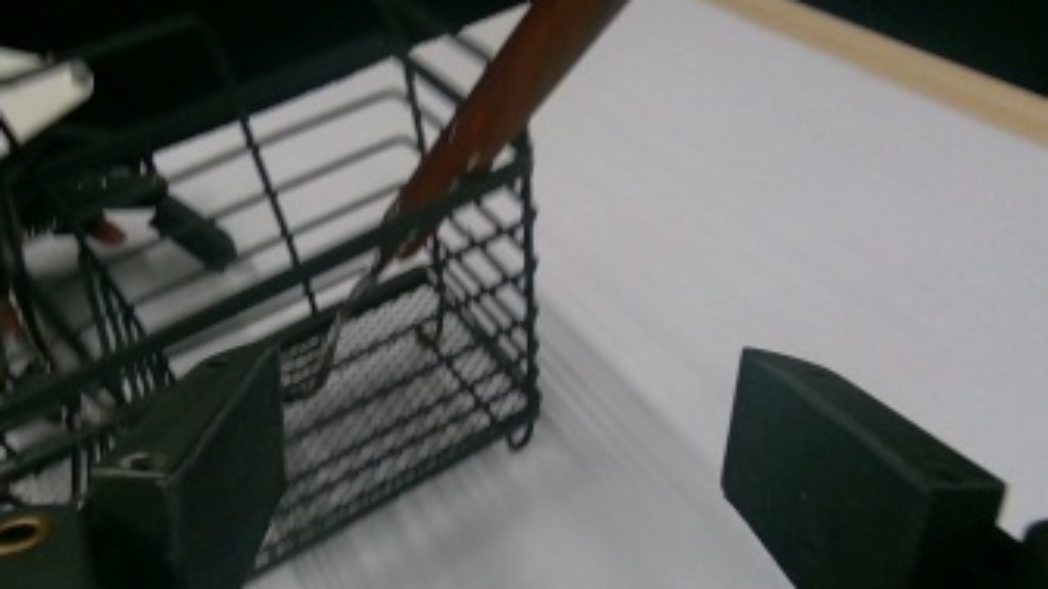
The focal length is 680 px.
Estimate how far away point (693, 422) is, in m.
0.248
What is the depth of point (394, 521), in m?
0.238
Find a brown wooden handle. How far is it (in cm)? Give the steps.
Pixel: (475, 126)
Edges: (490, 62), (538, 101)
Size in the image = sqrt((538 - 490)^2 + (101 - 62)^2) = 62 px
Actual size: about 1.2 cm
Distance = focal length * actual size / size in the image = 680 * 1.2 / 62 = 13.2 cm
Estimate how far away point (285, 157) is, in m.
0.389
